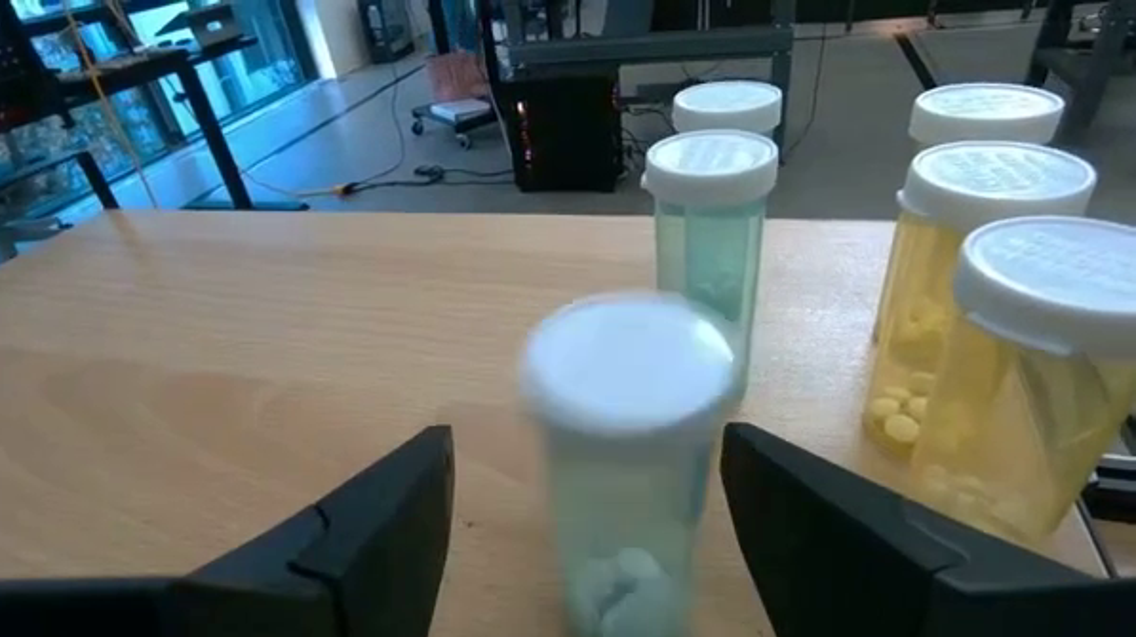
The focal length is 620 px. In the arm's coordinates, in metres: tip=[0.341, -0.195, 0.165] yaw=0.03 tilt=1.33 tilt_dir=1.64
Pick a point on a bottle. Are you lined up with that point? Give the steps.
Bottle: at (977, 183)
Going straight down, the gripper lands at: (614, 549)
Offset right in the picture ≈ 0.068 m
Offset up in the picture ≈ 0.018 m
Picture right, in the arm's axes = (cos(yaw), sin(yaw)) = (cos(0.03), sin(0.03)) = (1.000, 0.030)
Picture up, in the arm's axes = (-sin(yaw), cos(yaw)) = (-0.030, 1.000)
Move = offset right × picture right + offset up × picture up = 0.068 × (1.000, 0.030) + 0.018 × (-0.030, 1.000) = (0.067, 0.020) m
Goal = tip + move = (0.341, -0.195) + (0.067, 0.020) = (0.408, -0.175) m
Length of the move = √(0.067² + 0.020²) = 0.070 m
Lined up (within 0.02 m)? 0.070 ≥ 0.02, so no
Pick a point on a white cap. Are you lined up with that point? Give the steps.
White cap: at (1045, 278)
Going straight down, the gripper lands at: (614, 549)
Offset right in the picture ≈ 0.059 m
Offset up in the picture ≈ -0.012 m (as if seen from straight overhead; perspective puts the point's pixel above the landing spot)
Picture right, in the arm's axes = (cos(yaw), sin(yaw)) = (cos(0.03), sin(0.03)) = (1.000, 0.030)
Picture up, in the arm's axes = (-sin(yaw), cos(yaw)) = (-0.030, 1.000)
Move = offset right × picture right + offset up × picture up = 0.059 × (1.000, 0.030) + (-0.012) × (-0.030, 1.000) = (0.059, -0.010) m
Goal = tip + move = (0.341, -0.195) + (0.059, -0.010) = (0.400, -0.205) m
Length of the move = √(0.059² + (-0.010)²) = 0.060 m
Lined up (within 0.02 m)? 0.060 ≥ 0.02, so no
